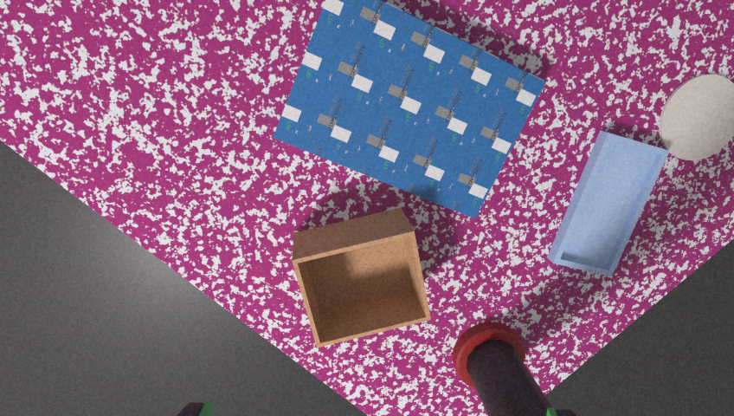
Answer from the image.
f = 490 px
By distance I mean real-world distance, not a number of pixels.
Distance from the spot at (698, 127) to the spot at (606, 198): 12.9 centimetres
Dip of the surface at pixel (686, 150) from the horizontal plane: 0°
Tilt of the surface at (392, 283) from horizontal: 0°
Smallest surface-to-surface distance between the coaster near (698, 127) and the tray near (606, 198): 0.4 centimetres
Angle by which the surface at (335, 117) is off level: 0°
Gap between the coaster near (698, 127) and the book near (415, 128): 15.7 centimetres
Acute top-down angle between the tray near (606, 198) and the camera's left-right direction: 74°
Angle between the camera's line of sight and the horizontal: 70°
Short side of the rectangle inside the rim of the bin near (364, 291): 9.5 centimetres
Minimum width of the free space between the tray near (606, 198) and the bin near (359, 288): 16.3 centimetres
